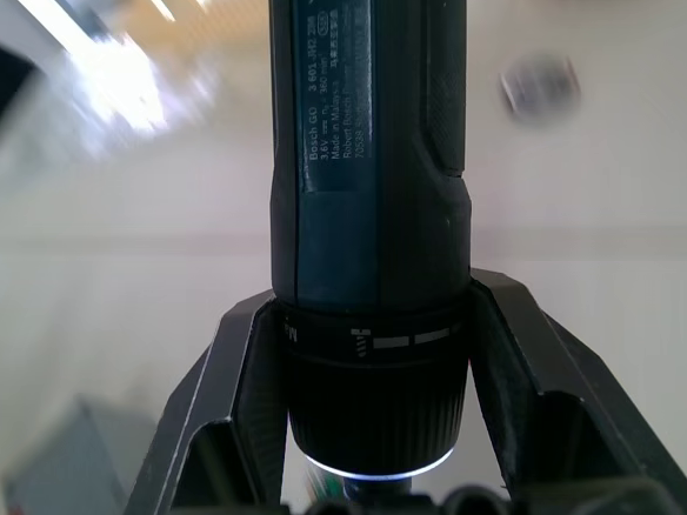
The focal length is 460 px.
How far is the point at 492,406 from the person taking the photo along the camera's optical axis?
0.075 metres

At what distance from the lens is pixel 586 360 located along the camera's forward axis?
6.4 cm

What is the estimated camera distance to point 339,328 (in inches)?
2.92

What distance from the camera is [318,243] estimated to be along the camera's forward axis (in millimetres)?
73

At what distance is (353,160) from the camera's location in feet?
0.228

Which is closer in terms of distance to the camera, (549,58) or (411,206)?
(411,206)

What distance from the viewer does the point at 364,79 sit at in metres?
0.067

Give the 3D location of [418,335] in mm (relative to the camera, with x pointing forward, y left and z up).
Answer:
(75, -12, -13)

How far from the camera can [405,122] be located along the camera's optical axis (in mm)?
69

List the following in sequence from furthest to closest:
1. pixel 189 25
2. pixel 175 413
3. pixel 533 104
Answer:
pixel 189 25 → pixel 533 104 → pixel 175 413

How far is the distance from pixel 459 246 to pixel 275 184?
32 mm

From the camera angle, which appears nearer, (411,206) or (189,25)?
(411,206)

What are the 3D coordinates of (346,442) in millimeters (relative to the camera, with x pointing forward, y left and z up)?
(82, -1, -33)

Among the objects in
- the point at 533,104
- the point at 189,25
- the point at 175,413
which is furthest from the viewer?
the point at 189,25

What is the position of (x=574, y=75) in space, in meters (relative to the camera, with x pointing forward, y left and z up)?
(0.308, -0.156, 0.122)

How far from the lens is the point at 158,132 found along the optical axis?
45.1cm

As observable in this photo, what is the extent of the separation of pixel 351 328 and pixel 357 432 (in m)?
0.020

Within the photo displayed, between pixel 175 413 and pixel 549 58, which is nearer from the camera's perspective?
pixel 175 413

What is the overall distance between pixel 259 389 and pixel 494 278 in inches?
1.78

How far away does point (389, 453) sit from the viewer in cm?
8.2

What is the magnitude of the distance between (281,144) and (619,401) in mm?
61
